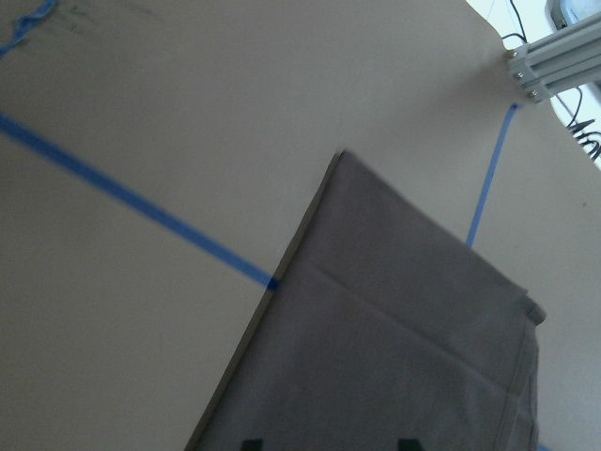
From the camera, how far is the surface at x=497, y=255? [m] 0.466
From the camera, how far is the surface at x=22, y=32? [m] 0.253
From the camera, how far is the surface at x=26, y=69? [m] 0.252
